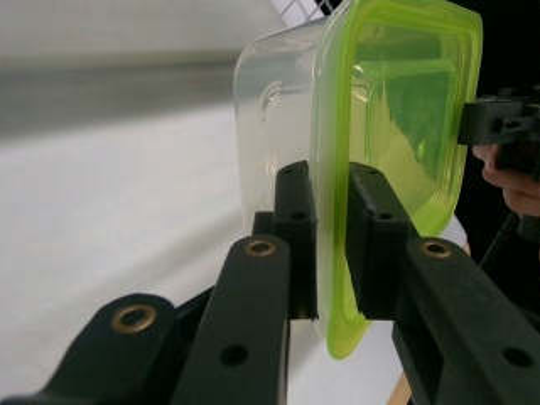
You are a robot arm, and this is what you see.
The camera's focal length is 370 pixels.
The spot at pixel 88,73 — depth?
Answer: 23.2 centimetres.
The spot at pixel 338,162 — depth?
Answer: 10.1 centimetres.
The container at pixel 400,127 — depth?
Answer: 18.3 centimetres.
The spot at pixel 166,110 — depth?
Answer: 25.8 centimetres.
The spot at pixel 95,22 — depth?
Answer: 24.9 centimetres.
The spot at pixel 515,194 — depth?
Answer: 26.1 centimetres.
